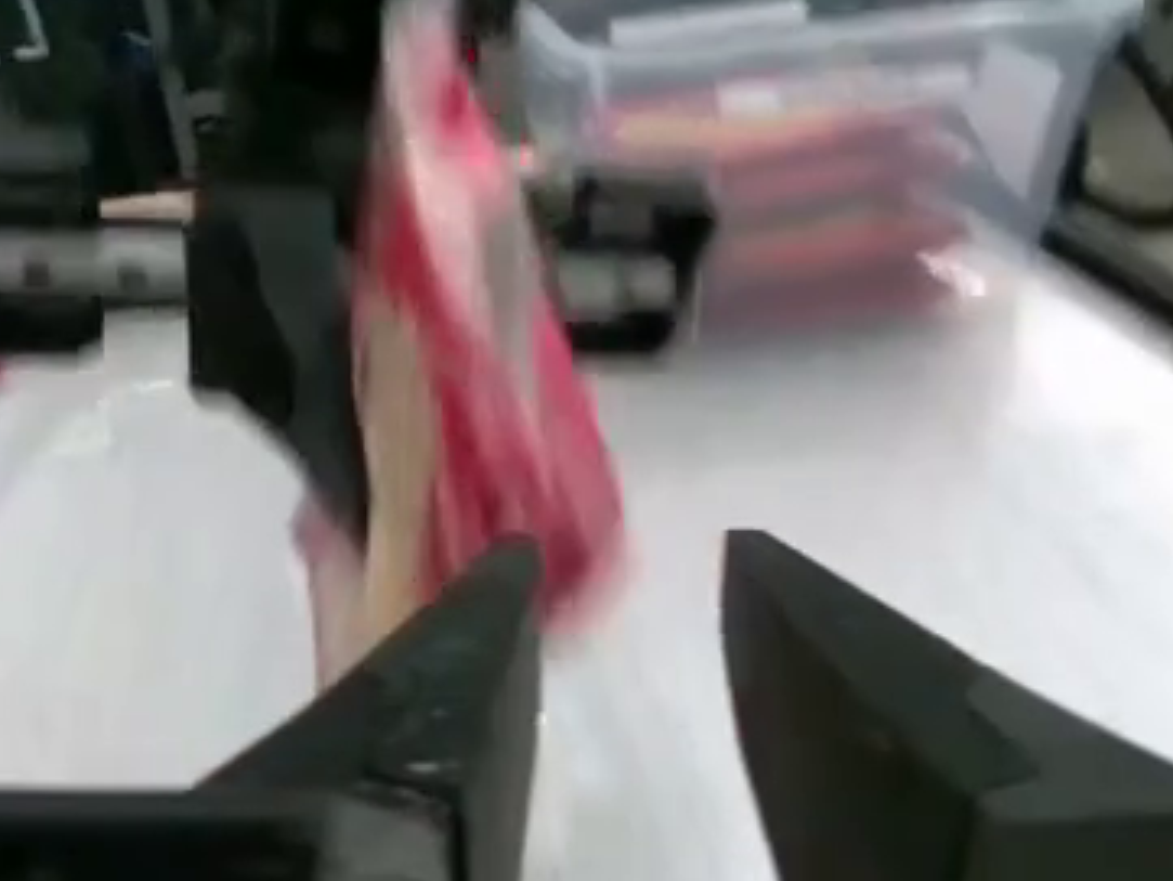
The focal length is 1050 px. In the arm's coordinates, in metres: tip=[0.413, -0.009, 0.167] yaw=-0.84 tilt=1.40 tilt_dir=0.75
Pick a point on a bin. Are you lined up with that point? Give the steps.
Bin: at (856, 66)
Going straight down, the gripper lands: below the image
Offset right in the image ≈ 0.113 m
Offset up in the image ≈ 0.327 m
Image right, in the arm's axes = (cos(yaw), sin(yaw)) = (cos(-0.84), sin(-0.84)) = (0.667, -0.745)
Image up, in the arm's axes = (-sin(yaw), cos(yaw)) = (0.745, 0.667)
Move = offset right × image right + offset up × image up = 0.113 × (0.667, -0.745) + 0.327 × (0.745, 0.667) = (0.319, 0.134) m
Goal = tip + move = (0.413, -0.009) + (0.319, 0.134) = (0.732, 0.125) m
Distance to move = √(0.319² + 0.134²) = 0.346 m
Lined up (within 0.02 m)? 0.346 ≥ 0.02, so no
